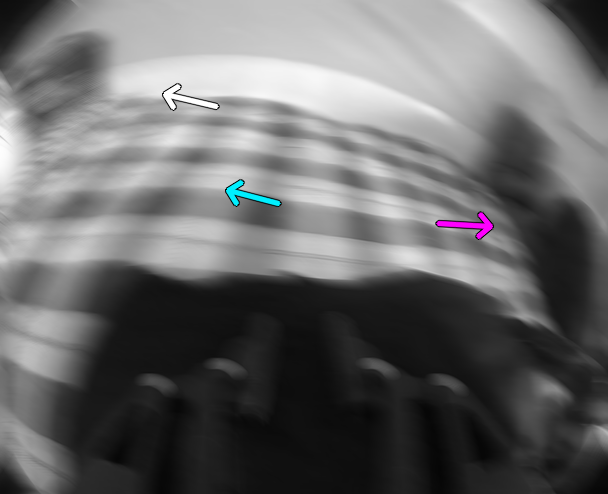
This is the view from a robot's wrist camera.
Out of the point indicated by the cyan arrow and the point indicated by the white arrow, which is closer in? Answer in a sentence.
The point indicated by the cyan arrow is closest.
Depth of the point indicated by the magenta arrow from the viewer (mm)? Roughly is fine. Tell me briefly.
Looks like 549 mm.
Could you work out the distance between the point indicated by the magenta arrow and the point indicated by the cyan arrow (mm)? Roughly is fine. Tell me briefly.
Estimated: 731 mm.
